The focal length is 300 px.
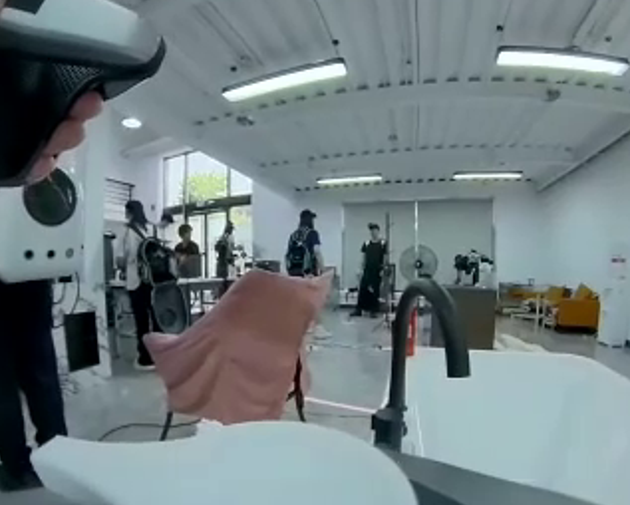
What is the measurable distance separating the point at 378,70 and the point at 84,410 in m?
3.754

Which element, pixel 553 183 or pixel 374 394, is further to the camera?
pixel 553 183

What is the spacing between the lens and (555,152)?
157.17 inches

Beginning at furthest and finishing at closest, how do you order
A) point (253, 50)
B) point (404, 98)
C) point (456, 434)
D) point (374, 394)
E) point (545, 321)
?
point (545, 321), point (404, 98), point (253, 50), point (374, 394), point (456, 434)

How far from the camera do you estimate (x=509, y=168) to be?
14.972 ft

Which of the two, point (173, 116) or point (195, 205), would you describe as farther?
point (195, 205)

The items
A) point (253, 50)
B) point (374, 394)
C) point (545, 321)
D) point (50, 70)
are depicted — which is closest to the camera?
point (50, 70)

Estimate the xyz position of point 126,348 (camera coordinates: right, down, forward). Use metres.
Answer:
(-1.957, 0.956, 2.672)

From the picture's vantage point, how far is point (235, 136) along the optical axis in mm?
4106

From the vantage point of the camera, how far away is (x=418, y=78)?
295.0 cm

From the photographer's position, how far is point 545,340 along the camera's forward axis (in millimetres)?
3156

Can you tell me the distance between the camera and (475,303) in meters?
1.983

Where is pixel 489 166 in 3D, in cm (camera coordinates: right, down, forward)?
(280.6, -144.7, 453.0)

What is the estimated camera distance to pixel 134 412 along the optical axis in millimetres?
1459

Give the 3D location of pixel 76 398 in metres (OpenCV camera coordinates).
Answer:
(-1.598, 0.932, 1.516)

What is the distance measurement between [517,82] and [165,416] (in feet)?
13.959

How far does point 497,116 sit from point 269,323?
4.039 meters

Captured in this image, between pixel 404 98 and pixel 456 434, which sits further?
pixel 404 98

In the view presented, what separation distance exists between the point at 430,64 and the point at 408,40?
41.5 cm

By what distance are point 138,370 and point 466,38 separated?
3.999 m

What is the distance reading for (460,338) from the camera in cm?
29.3

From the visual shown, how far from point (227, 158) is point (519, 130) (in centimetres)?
415.1

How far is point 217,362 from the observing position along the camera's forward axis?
3.223 feet
